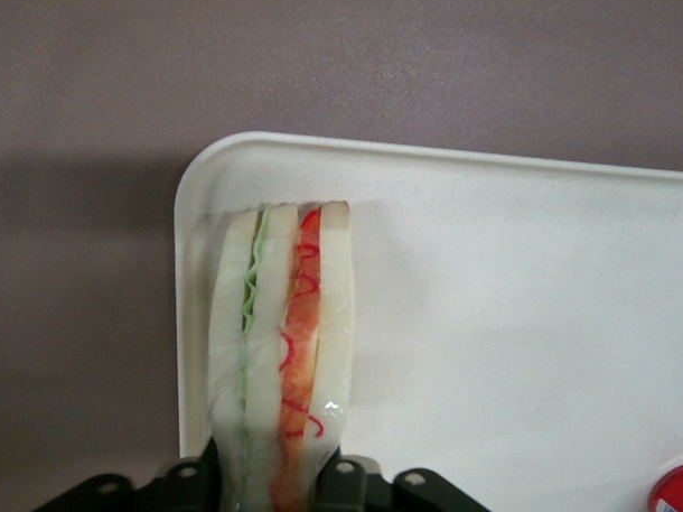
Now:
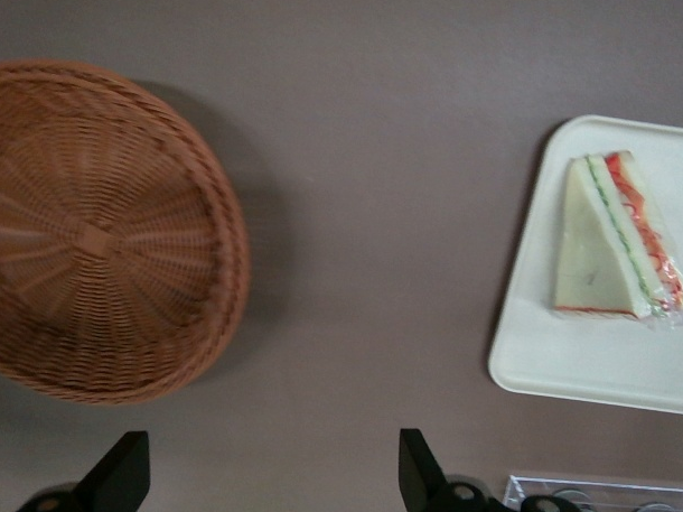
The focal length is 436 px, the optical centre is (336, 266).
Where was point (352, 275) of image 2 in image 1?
out of view
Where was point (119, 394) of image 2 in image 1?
out of view
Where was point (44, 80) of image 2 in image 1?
out of view
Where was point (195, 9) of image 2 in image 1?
out of view
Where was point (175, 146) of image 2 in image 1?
out of view
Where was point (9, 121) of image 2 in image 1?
out of view
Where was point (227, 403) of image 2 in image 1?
out of view
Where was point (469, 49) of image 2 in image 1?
out of view
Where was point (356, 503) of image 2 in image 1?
out of view
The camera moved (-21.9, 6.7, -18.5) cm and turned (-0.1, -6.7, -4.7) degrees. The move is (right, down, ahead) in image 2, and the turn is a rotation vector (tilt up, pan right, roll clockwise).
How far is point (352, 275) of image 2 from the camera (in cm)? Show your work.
Match in image 1: out of view, so can't triangulate
Depth by eye ≈ 41.4 cm
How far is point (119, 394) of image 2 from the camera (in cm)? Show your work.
Match in image 1: out of view, so can't triangulate
Depth by eye ≈ 39.3 cm
